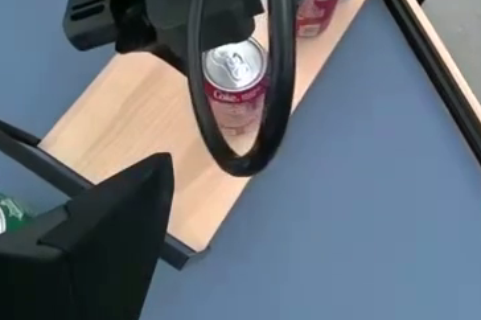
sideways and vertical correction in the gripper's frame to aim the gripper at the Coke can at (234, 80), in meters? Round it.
0.06 m left and 0.05 m down
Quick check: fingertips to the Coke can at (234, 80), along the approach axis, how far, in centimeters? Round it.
24 cm
